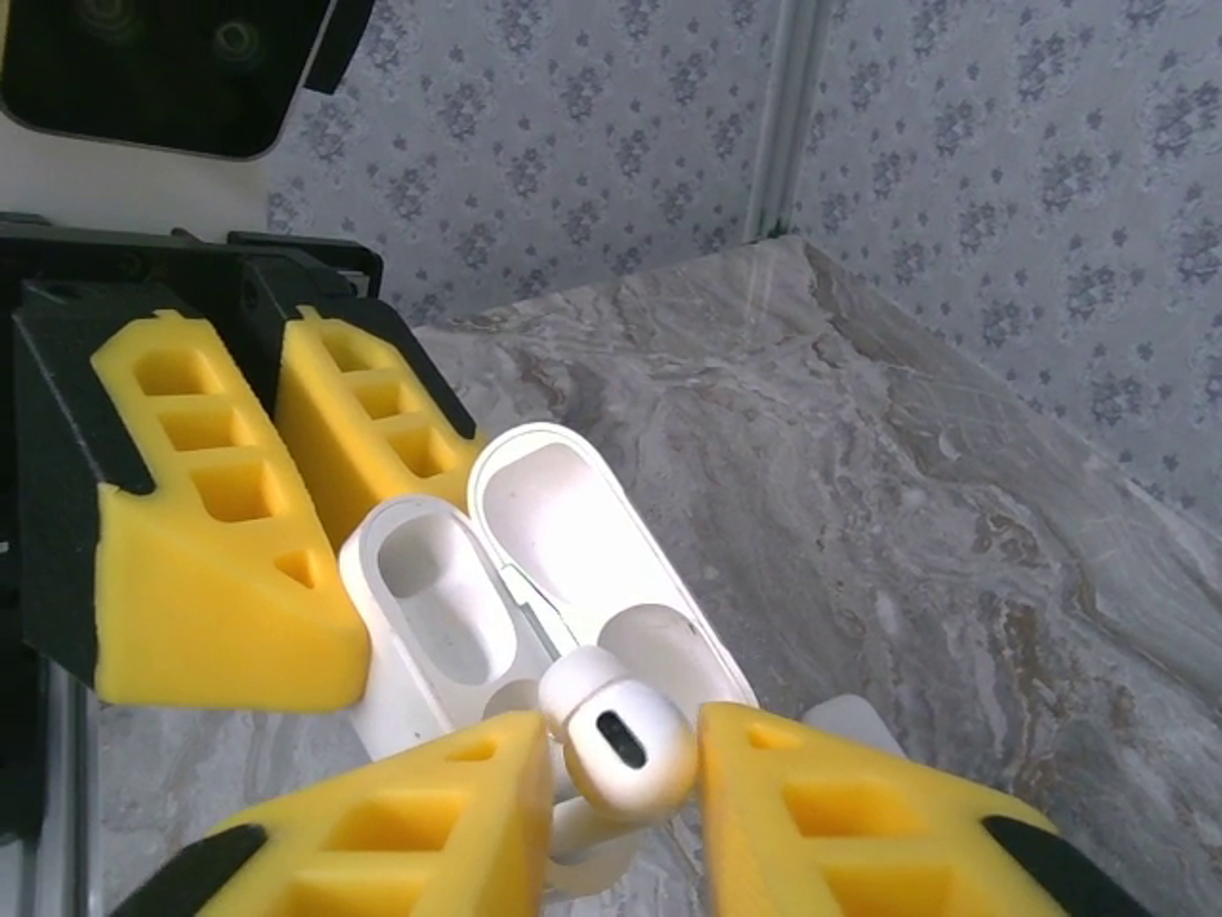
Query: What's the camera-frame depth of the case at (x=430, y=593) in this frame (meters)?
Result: 0.108 meters
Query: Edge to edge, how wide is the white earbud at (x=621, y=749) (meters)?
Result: 0.014 meters
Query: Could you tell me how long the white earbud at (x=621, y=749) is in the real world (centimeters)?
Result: 2.2 centimeters
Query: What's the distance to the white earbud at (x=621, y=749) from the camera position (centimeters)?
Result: 8.5 centimeters
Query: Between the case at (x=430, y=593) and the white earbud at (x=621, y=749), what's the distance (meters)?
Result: 0.038 meters
